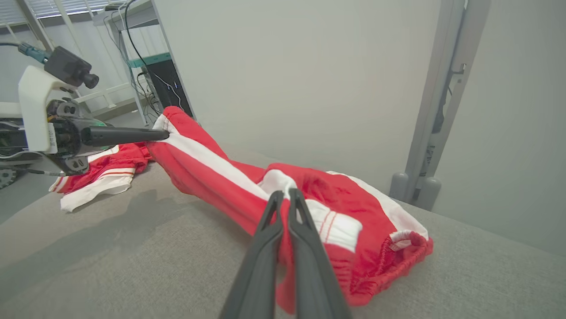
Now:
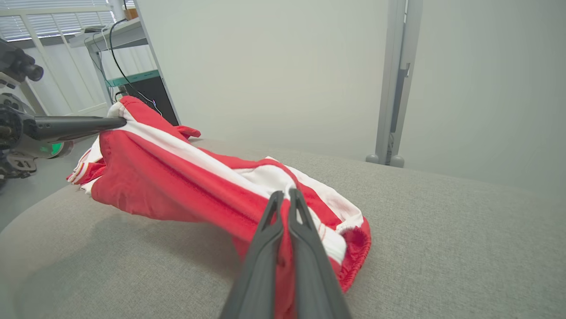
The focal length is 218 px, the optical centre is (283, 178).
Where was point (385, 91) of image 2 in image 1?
[427, 98]
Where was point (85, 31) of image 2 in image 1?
[105, 8]
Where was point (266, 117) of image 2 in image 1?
[279, 115]
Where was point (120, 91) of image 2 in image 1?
[142, 72]
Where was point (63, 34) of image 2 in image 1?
[91, 11]
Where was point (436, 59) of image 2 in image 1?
[504, 62]
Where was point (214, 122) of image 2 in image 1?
[226, 115]
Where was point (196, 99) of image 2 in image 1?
[208, 88]
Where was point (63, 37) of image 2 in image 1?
[91, 13]
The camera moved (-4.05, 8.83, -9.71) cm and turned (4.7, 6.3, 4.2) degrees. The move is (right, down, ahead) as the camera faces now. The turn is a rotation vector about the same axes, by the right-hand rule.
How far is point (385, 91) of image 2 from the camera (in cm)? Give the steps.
Same point in image 1: (427, 98)
Lens distortion: small
Without the rotation = (427, 98) rotated by (-4.7, -6.3, -4.2) degrees = (387, 113)
Shift in y = 113 - 91 = 22 px
Pixels from centre = 113 - 178 = -65 px
Depth = (focal length · move down - pixels from centre · move ahead) / shift = (218 · 8.83 - (-65) · (-9.71)) / 22 = (1924.94 - 631.15) / 22 = 1293.79 / 22 = 58.8 cm
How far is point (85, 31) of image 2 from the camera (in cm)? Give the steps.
Same point in image 1: (105, 8)
Lens distortion: too large to triangulate
Estimated depth ≈ 127.3 cm
